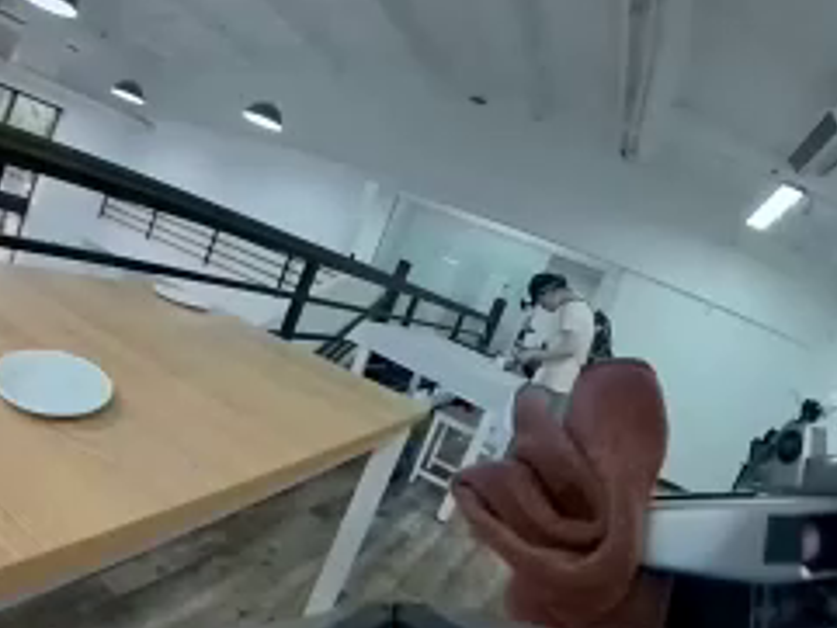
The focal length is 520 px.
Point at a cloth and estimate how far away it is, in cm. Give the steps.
Position in the image: (581, 487)
Opposite edges: (456, 504), (651, 504)
Size in the image = 651 - 456 = 195 px
Real size ~ 7.1 cm
Distance from the camera = focal length * real size / size in the image = 520 * 7.1 / 195 = 18.9 cm
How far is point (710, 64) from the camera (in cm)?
340.4
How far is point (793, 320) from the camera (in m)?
4.844
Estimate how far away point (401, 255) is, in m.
6.327
